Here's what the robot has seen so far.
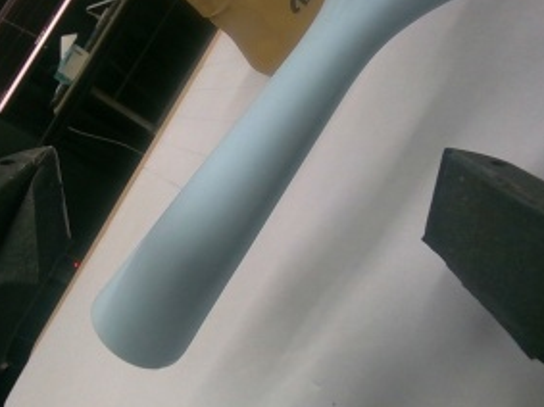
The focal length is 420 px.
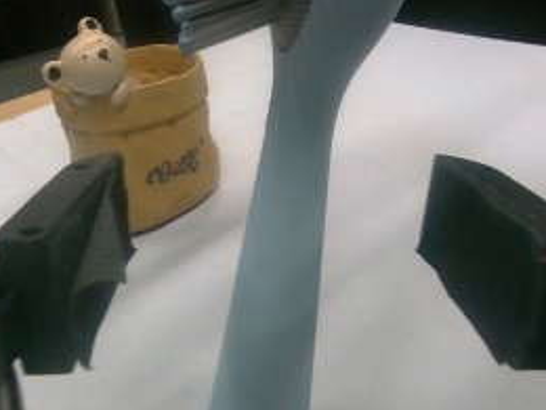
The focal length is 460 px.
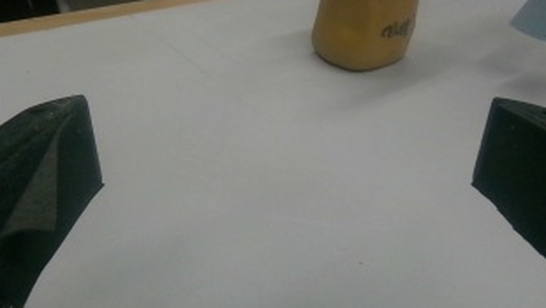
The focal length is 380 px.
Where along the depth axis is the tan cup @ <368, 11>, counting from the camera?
around 27.1 cm
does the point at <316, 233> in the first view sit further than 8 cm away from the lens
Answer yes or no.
yes
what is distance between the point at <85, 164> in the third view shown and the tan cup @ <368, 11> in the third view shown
around 24.5 cm
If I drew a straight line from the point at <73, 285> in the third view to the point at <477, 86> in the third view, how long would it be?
around 29.3 cm
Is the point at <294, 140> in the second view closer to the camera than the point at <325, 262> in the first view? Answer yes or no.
yes
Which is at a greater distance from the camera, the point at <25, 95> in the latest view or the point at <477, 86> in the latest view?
the point at <477, 86> in the latest view
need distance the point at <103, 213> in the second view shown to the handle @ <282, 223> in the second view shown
around 3.8 cm
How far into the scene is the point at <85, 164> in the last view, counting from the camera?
around 7.8 cm
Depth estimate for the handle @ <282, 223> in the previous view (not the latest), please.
around 10.1 cm
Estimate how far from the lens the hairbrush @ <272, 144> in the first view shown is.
around 9.8 cm
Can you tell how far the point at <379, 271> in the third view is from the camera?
around 16.0 cm
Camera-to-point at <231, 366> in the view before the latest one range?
around 12.6 cm
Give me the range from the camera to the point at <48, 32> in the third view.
around 33.5 cm
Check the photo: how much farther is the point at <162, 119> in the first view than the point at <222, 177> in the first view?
around 156.8 cm
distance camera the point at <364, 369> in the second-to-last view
around 17.2 cm
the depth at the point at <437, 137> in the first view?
around 15.3 cm
